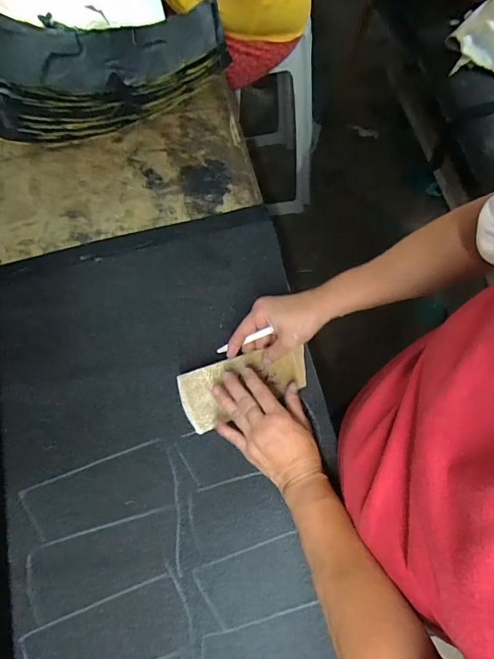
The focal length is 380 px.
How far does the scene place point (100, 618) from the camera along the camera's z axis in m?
0.387

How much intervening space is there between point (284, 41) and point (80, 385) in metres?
0.928

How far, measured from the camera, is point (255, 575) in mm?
392

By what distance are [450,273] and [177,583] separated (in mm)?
435

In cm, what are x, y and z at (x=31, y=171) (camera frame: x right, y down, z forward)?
(-32.9, -23.5, 64.6)

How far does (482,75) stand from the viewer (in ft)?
3.198

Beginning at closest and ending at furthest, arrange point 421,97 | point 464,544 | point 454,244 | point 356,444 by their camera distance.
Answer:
point 464,544 → point 356,444 → point 454,244 → point 421,97

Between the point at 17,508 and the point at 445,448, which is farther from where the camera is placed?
the point at 17,508

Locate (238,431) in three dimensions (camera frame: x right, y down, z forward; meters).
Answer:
(-0.009, 0.118, 0.425)

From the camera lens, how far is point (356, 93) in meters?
1.519

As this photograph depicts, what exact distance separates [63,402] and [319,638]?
402 millimetres

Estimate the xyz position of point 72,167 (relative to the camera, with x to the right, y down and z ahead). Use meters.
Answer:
(-0.265, -0.242, 0.644)

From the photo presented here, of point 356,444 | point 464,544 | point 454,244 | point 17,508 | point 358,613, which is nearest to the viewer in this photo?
point 464,544

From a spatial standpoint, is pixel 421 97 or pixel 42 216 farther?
pixel 421 97

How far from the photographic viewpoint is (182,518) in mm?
423

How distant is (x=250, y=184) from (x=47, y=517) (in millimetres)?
526

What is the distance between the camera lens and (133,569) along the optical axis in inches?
15.94

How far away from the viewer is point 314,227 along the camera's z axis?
5.332ft

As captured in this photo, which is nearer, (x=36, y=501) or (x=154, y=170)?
(x=36, y=501)

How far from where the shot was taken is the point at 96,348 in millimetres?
519

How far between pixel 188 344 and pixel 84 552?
0.270 meters

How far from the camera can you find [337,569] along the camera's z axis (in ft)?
0.960

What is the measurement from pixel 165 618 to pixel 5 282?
477 millimetres
